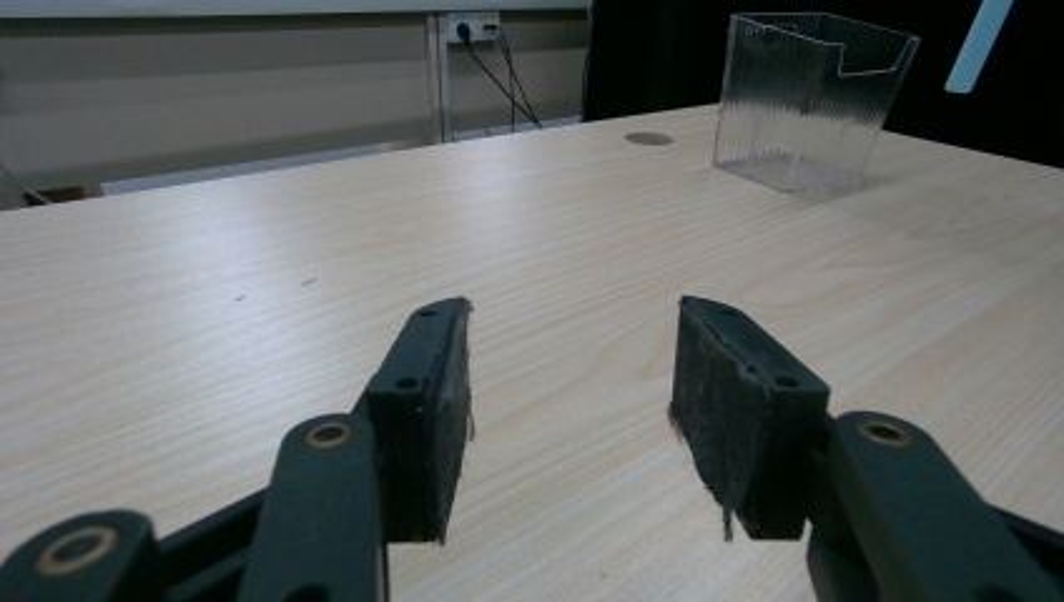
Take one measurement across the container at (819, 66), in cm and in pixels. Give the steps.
Physical span ≈ 12.1 cm
Edges: (722, 81), (881, 121)
Span in the image = √((881 - 722)² + (121 - 81)²) = 164 px
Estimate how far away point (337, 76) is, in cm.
151.6
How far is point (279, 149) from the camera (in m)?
1.520
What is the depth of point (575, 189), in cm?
41.0
